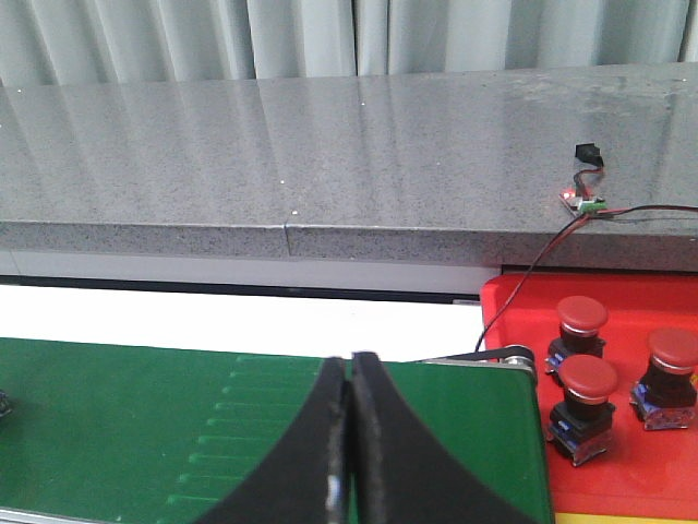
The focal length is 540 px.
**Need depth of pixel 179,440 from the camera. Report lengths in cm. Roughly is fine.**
36 centimeters

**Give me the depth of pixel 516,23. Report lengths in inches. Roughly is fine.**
40 inches

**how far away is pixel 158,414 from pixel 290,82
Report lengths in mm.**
814 millimeters

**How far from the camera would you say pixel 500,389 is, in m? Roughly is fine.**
0.37 meters

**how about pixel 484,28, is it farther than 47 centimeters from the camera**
yes

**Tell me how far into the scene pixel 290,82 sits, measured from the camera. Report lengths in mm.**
1062 millimeters

